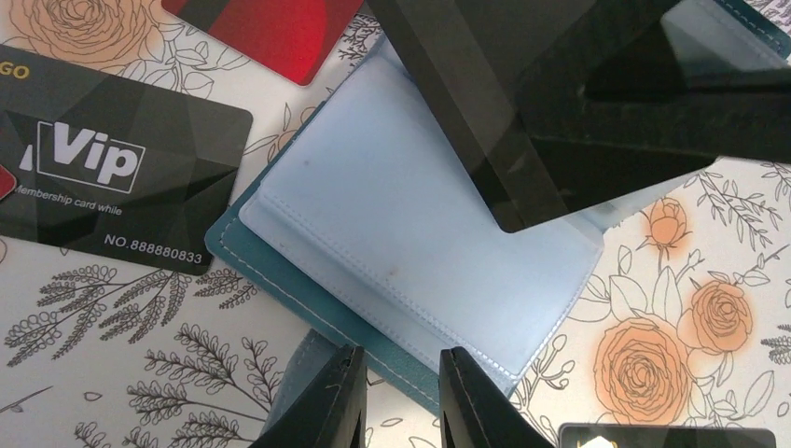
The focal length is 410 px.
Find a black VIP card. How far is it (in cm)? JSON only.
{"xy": [122, 148], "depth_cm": 12.0}
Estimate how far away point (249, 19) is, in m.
0.13
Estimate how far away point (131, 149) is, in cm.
12.0
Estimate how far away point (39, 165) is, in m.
0.12
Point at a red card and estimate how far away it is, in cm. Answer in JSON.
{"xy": [284, 33], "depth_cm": 13.5}
